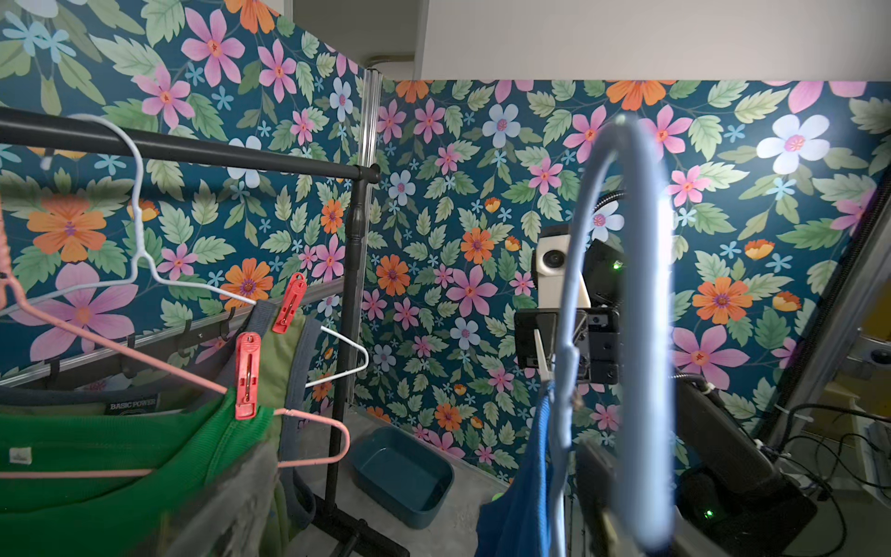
Which way is the red clothespin seen at (248, 339) from the gripper, left or right?
For the red clothespin seen at (248, 339), it's left.
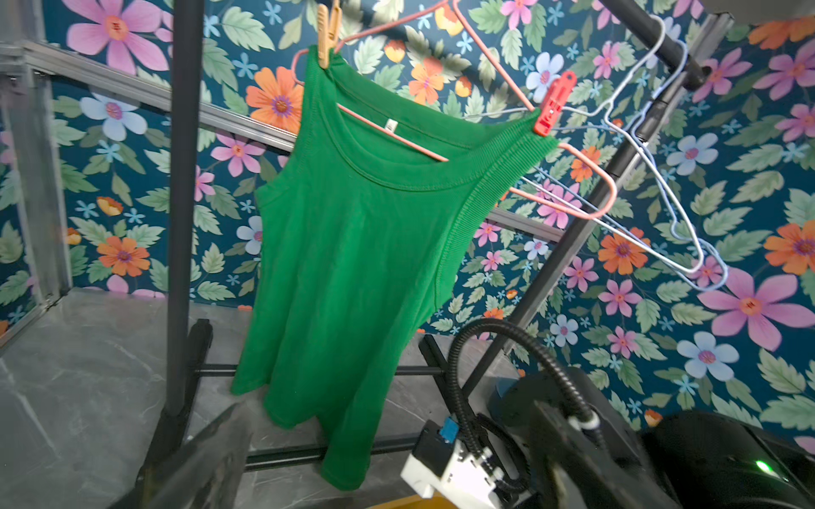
Which way is the red clothespin from the gripper, left or right?
For the red clothespin, it's right.
